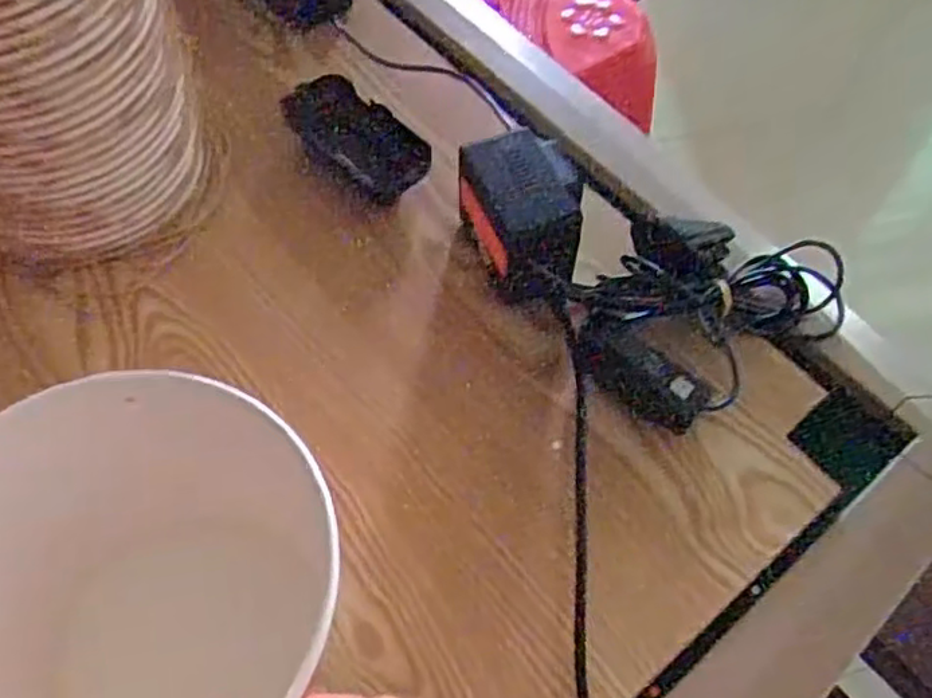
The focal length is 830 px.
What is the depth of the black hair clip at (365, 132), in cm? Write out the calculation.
Edge pixels: (295, 86), (412, 186)
True size ≈ 10.3 cm
Size in the image = √((412 - 295)² + (186 - 86)²) = 154 px
Depth = focal length · true size / size in the image = 830 · 10.3 / 154 = 55.5 cm
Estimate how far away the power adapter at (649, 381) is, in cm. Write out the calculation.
Edge pixels: (586, 340), (698, 416)
True size ≈ 7.6 cm
Size in the image = √((698 - 586)² + (416 - 340)²) = 135 px
Depth = focal length · true size / size in the image = 830 · 7.6 / 135 = 46.7 cm
